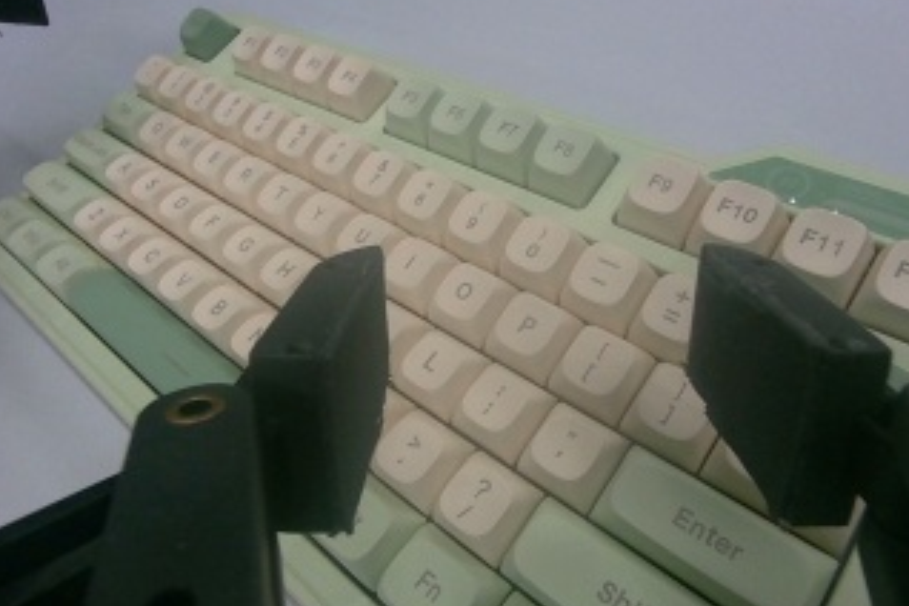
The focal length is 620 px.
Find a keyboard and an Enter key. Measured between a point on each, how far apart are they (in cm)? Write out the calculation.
Keyboard: at (561, 510), depth: about 12.2 cm
Enter key: at (710, 541), depth: about 11.2 cm
Difference in the image plane: about 2.6 cm
Depth difference = 12.2 - 11.2 = 1.0 cm
Distance = sqrt(difference in the image plane^2 + depth difference^2) = sqrt(2.6^2 + 1.0^2) = 2.8 cm
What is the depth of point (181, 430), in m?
0.066
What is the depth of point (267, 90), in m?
0.227
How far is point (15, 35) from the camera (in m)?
0.372
